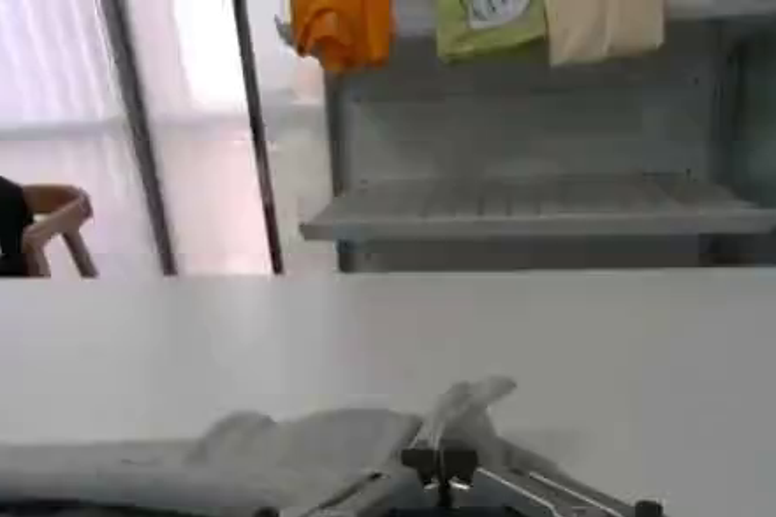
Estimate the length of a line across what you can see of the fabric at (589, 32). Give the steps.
Actual size ≈ 19.1 cm
Edges: (548, 32), (664, 32)
Apparent size = 664 − 548 = 116 px
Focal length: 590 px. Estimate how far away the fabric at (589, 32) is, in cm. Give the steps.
Distance = focal length × actual size / apparent size = 590 × 19.1 / 116 = 97.1 cm
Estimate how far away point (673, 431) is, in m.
0.320
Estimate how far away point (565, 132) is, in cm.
138.7
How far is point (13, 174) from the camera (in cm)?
192.3
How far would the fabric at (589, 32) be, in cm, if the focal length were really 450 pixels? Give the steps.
Distance = focal length × actual size / apparent size = 450 × 19.1 / 116 = 74.1 cm
